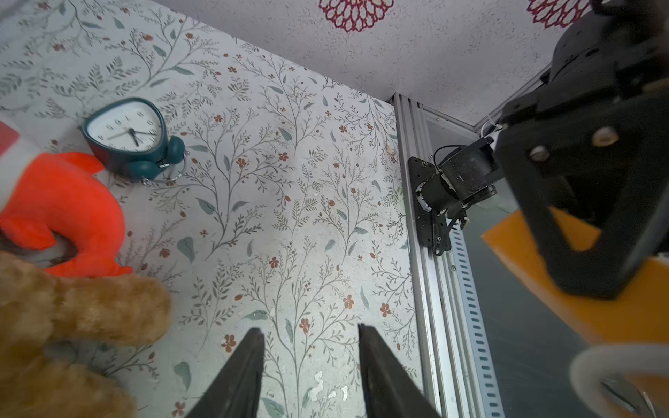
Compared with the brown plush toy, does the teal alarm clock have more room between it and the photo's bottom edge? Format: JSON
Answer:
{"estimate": "yes"}
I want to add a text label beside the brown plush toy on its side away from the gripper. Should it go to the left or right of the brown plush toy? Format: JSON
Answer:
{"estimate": "left"}
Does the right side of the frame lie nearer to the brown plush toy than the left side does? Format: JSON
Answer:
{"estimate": "no"}
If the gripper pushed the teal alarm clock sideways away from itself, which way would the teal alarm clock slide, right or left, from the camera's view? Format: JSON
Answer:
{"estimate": "left"}
